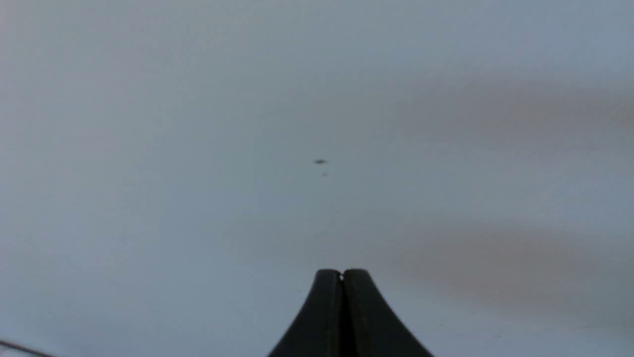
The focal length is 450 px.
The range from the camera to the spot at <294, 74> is 21 cm.
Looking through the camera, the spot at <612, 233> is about 21 cm away.
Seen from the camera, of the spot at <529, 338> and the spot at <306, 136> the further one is the spot at <529, 338>.
